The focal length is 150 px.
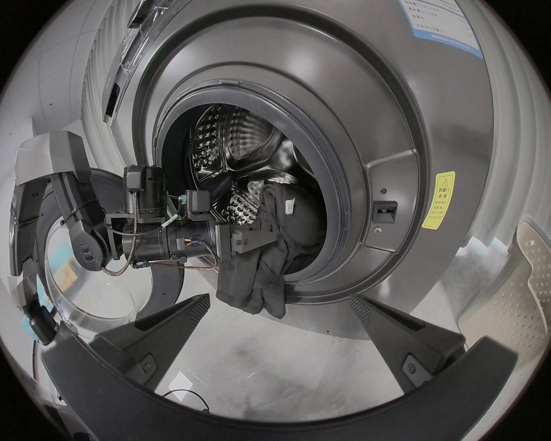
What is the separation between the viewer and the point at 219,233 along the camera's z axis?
0.179m

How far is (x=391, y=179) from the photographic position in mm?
99

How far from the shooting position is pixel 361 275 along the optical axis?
17.7 centimetres

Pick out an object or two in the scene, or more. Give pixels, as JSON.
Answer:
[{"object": "laundry basket", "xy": [519, 299]}]

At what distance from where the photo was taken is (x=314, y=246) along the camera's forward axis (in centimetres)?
26.4

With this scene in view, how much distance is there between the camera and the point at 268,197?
0.868 feet

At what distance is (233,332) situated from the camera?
0.480 metres

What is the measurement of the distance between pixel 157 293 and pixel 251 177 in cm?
44.8

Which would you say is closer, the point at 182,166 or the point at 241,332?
the point at 182,166

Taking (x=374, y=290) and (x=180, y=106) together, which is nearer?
(x=180, y=106)

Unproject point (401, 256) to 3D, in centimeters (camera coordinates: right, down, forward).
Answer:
(13.6, 3.9, 12.9)

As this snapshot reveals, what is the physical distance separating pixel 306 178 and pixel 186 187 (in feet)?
0.987

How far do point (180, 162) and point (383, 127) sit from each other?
305 millimetres

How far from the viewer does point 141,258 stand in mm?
145

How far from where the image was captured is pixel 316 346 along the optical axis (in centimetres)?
37.7

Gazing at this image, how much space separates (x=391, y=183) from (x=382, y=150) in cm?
2.9

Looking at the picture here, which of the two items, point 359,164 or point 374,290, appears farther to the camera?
point 374,290

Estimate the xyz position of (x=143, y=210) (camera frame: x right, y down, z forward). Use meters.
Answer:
(-0.161, -0.012, 0.145)
